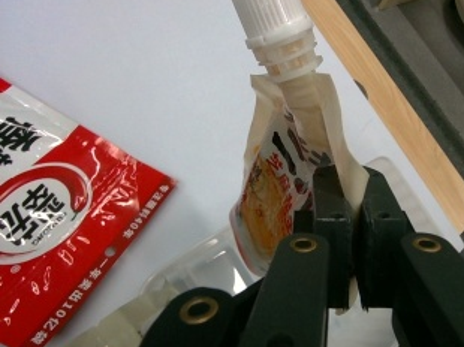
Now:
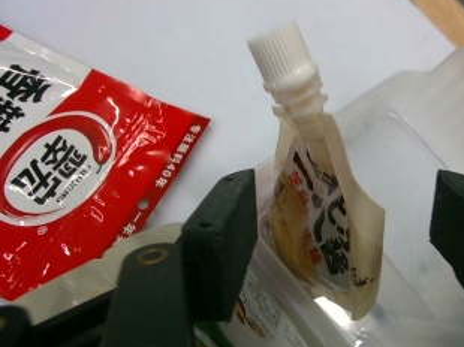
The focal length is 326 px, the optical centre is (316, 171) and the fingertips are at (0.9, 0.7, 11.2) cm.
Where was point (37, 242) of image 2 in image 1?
[10, 279]
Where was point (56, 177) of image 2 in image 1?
[34, 221]
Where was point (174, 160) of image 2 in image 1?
[142, 215]
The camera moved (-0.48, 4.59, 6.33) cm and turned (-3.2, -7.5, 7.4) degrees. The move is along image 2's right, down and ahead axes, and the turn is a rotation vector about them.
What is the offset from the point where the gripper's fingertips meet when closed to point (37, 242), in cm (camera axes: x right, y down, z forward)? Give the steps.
Same point in image 1: (10, 279)
Lens distortion: small
Corrected for the turn = (10, 279) rotated by (3.2, 7.5, -7.4) degrees = (99, 281)
Shift in x = 99 − 37 = 62 px
Pixels from centre = 99 − 316 = -217 px
Depth = (focal length × move right − pixels from centre × move ahead) / shift = (326 × (-0.48) − (-217) × 6.33) / 62 = (-156.48 − (-1373.61)) / 62 = 1217.13 / 62 = 19.6 cm
Right of the camera ≈ -17.0 cm
Down from the camera ≈ 4.3 cm
From the fingertips = (right, down, depth) − fingertips = (-17.0, 4.3, 19.6) − (0.9, 0.7, 11.2) = (-17.9, 3.6, 8.4) cm
Between the fingers? no
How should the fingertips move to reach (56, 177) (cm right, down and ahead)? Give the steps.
Same point in image 1: (34, 221)
Lens distortion: small
Corrected for the turn = (34, 221) rotated by (3.2, 7.5, -7.4) degrees = (110, 228)
Shift in x = 110 − 56 = 54 px
Pixels from centre = 110 − 316 = -206 px
Depth = (focal length × move right − pixels from centre × move ahead) / shift = (326 × (-0.48) − (-206) × 6.33) / 54 = (-156.48 − (-1303.98)) / 54 = 1147.5 / 54 = 21.2 cm
Right of the camera ≈ -17.1 cm
Down from the camera ≈ 0.4 cm
From the fingertips = (right, down, depth) − fingertips = (-17.1, 0.4, 21.2) − (0.9, 0.7, 11.2) = (-18.0, -0.3, 10.0) cm
Between the fingers? no
